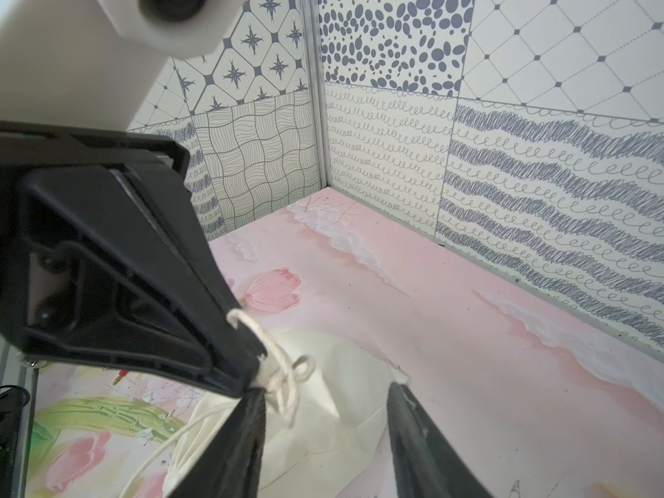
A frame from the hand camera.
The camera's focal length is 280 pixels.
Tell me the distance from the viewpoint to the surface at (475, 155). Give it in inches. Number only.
19.8
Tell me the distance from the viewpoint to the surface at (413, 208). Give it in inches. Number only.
26.3
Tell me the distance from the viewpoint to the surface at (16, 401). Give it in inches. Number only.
15.5
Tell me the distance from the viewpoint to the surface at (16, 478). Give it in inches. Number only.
13.0
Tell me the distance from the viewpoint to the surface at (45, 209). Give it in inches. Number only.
2.9
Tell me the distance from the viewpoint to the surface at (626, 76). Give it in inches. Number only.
12.9
